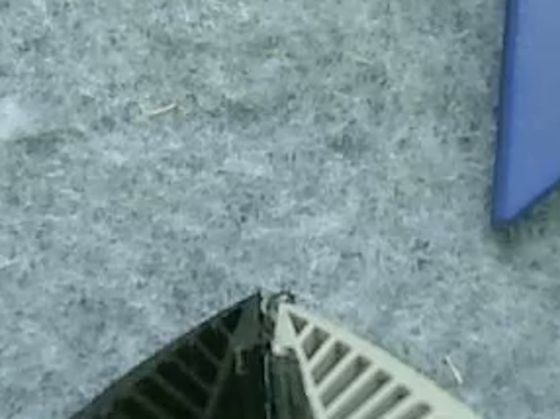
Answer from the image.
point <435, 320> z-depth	13 centimeters.
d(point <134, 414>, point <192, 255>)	4 centimeters.
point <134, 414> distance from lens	10 centimeters.
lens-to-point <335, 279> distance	13 centimeters.
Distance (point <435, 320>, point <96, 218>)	5 centimeters.
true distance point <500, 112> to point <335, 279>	3 centimeters.
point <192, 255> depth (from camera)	14 centimeters.
